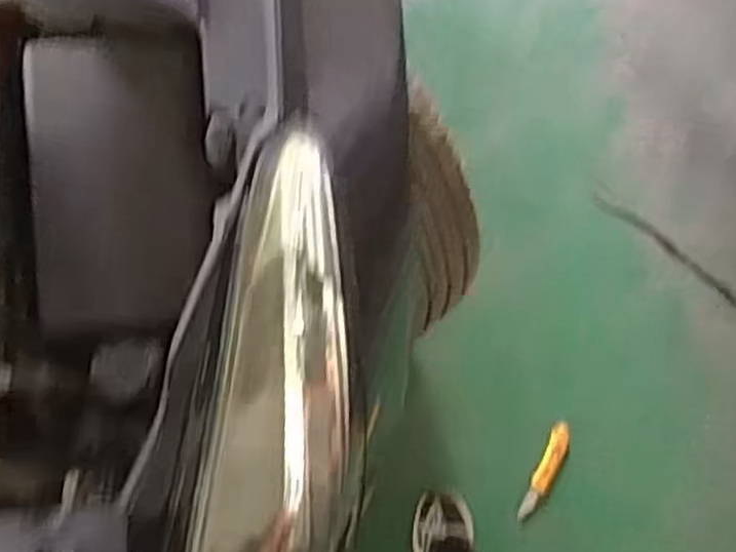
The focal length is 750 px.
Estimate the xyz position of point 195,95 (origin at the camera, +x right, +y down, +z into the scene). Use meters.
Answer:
(-0.154, -0.161, 0.671)

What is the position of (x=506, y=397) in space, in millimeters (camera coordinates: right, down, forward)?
(271, 238, 1465)

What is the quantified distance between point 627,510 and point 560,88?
937mm

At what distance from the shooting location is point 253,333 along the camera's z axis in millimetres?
619

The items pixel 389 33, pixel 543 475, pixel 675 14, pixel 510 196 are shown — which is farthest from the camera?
pixel 675 14

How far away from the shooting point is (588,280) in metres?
1.475

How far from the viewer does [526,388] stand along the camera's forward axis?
1462 millimetres

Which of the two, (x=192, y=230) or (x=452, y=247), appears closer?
(x=192, y=230)

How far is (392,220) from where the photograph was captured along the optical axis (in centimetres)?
85.4

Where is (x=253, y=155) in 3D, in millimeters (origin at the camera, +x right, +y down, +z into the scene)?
(-99, -104, 645)

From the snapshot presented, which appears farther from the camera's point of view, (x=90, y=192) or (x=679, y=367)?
(x=679, y=367)

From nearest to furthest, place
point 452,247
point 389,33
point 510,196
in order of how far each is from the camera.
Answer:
1. point 389,33
2. point 452,247
3. point 510,196

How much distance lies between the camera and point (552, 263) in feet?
4.891

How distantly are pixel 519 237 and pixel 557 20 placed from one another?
0.603 meters

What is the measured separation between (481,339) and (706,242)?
1.807 ft

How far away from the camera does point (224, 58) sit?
2.172 feet

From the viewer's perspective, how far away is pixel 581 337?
1.472 metres

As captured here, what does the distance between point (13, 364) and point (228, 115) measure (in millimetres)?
283

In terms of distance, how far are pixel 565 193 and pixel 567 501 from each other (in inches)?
23.89

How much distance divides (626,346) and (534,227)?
0.295 m

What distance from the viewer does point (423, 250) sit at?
3.425 feet

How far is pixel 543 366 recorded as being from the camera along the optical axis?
1471mm
